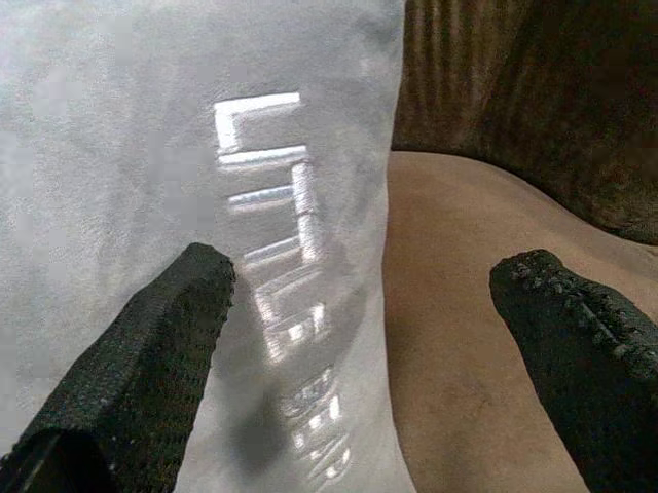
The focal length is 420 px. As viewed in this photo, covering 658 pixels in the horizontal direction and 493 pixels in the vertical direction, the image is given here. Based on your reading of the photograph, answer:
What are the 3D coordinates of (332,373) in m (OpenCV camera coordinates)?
(0.001, 0.052, 0.170)

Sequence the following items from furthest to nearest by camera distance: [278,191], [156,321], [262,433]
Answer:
[262,433] > [278,191] > [156,321]

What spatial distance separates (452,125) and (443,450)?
496mm

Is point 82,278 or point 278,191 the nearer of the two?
point 82,278

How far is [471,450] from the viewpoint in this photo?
376mm

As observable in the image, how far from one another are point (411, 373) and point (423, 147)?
16.91 inches

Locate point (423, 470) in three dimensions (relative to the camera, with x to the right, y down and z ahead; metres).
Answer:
(0.082, 0.197, 0.366)

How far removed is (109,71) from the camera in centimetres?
9.6

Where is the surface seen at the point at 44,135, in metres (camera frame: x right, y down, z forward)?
(-0.063, -0.025, 0.093)

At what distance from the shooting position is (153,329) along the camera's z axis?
0.222ft

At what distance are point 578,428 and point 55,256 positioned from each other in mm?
116

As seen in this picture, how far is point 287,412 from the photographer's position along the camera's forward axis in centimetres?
16.1

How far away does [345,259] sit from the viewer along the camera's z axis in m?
0.152

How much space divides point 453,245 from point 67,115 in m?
0.482

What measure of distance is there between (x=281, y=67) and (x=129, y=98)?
3.9cm

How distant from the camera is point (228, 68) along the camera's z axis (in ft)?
0.346

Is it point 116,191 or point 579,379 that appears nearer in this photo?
point 579,379

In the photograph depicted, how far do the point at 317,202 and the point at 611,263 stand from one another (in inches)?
21.40

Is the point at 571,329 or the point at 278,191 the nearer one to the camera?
the point at 571,329

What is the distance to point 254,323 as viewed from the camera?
136 mm

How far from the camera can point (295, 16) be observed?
0.108 metres

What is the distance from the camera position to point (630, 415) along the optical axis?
0.063 m

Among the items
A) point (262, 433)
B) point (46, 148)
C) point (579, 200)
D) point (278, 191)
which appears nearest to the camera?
point (46, 148)
